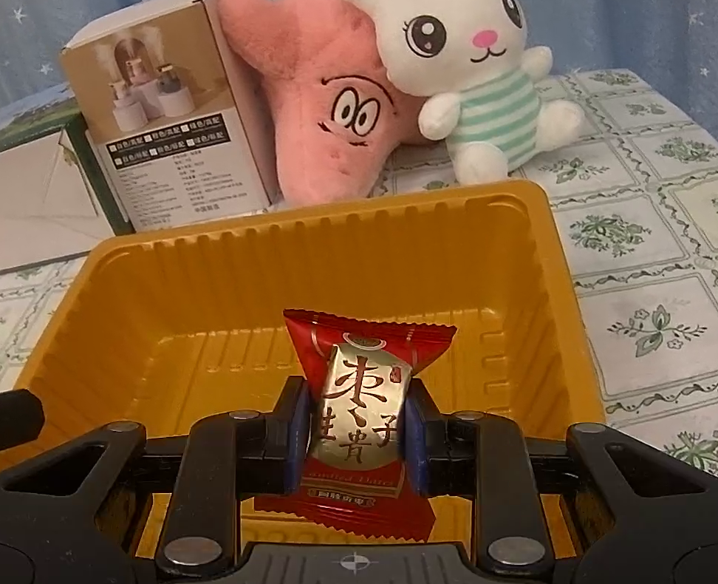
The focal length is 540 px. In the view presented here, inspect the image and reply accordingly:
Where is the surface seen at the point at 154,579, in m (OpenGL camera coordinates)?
(-0.024, -0.034, -0.055)

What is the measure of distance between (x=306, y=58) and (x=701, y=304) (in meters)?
0.320

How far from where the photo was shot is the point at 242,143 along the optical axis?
0.417 m

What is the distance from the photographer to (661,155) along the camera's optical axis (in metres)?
0.379

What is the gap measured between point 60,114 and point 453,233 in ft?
1.166

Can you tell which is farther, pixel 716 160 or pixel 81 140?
pixel 81 140

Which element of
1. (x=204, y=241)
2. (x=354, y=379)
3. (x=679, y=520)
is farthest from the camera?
(x=204, y=241)

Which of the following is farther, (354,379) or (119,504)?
(354,379)

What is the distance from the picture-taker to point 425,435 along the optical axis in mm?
102

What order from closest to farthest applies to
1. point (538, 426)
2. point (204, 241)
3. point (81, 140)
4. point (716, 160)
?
point (538, 426), point (204, 241), point (716, 160), point (81, 140)

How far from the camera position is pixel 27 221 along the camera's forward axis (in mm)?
440

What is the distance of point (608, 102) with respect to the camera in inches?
18.28

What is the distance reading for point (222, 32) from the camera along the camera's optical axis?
37.4cm

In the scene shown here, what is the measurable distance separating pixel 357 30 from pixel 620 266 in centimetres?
25.2

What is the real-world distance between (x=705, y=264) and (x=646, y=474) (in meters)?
0.270

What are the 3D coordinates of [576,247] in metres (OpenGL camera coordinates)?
(0.137, 0.027, -0.328)

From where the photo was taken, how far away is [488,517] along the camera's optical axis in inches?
2.60

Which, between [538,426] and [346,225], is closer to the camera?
[538,426]

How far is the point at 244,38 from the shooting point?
37.7cm

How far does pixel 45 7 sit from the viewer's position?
65.2cm

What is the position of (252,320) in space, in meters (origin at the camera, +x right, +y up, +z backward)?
(-0.064, -0.017, -0.329)

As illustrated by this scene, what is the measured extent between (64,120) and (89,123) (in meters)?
0.022

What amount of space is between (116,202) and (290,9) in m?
0.222
